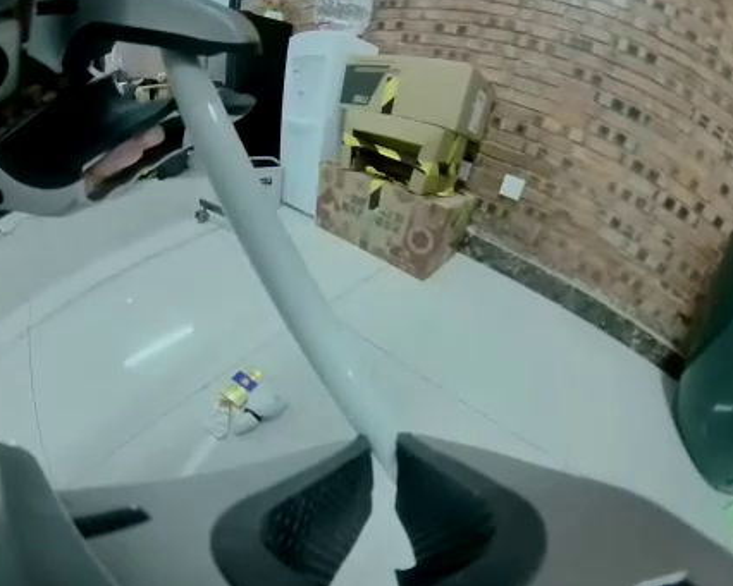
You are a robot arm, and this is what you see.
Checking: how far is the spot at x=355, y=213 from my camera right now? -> Roughly 1.030 metres
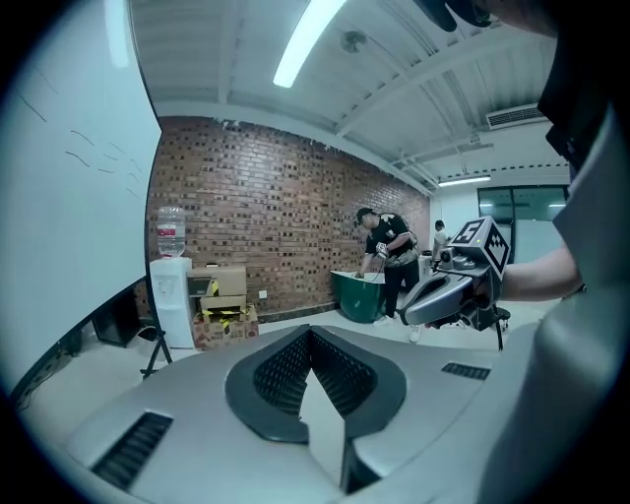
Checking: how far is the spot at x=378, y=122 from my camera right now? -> Roughly 1.715 metres
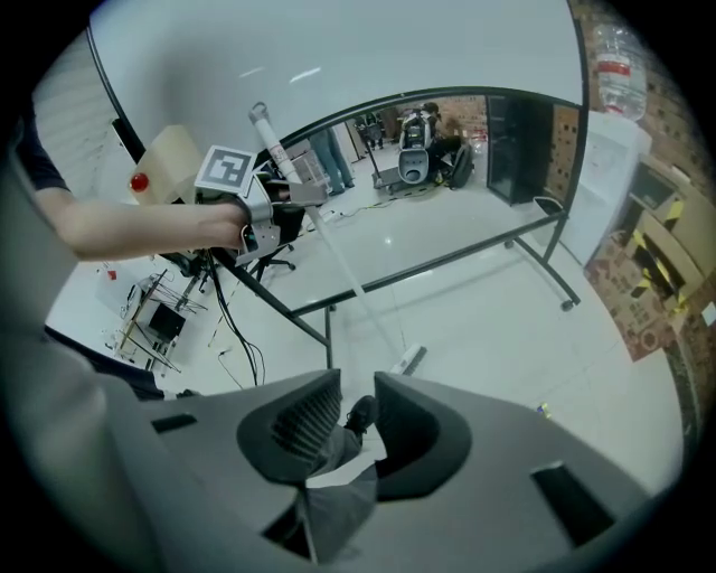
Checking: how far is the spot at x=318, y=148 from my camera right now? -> Roughly 1.937 metres
